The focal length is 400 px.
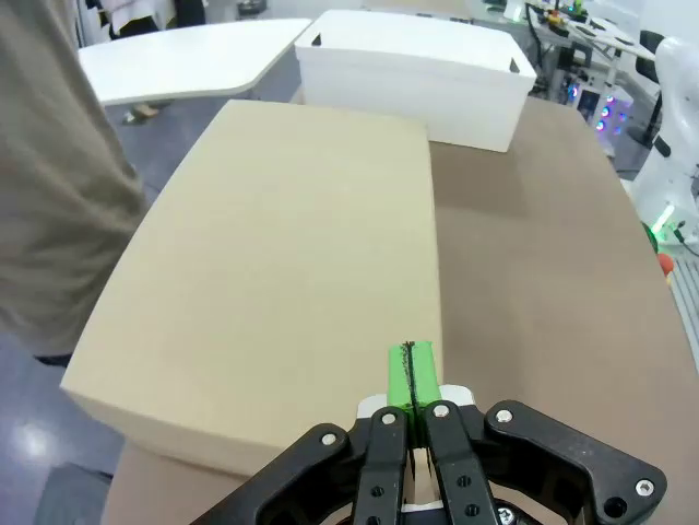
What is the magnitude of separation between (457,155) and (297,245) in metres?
0.395

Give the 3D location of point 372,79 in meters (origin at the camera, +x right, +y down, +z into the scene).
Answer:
(0.030, -0.268, 0.520)

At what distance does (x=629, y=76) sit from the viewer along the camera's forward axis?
9.728 feet

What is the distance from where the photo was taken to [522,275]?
0.425m

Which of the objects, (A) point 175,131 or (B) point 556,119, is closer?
(B) point 556,119

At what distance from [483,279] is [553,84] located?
2266 millimetres

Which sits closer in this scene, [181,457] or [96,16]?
[181,457]

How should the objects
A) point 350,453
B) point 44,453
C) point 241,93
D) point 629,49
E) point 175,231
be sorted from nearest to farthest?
point 350,453, point 175,231, point 241,93, point 44,453, point 629,49

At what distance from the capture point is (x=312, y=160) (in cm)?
33.5

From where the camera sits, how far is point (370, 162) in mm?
339

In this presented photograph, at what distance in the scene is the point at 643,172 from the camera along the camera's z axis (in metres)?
0.634

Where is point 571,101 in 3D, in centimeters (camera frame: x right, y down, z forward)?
(130.0, -99.0, 195.3)

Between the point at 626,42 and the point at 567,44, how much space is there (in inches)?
19.47

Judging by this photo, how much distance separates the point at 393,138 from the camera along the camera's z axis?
1.210ft

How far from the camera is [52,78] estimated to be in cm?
31.9

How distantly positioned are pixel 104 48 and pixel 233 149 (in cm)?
127.8

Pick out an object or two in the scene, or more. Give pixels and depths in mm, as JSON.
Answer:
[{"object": "lid", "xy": [285, 252], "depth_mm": 265}]

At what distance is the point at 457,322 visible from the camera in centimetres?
38.2
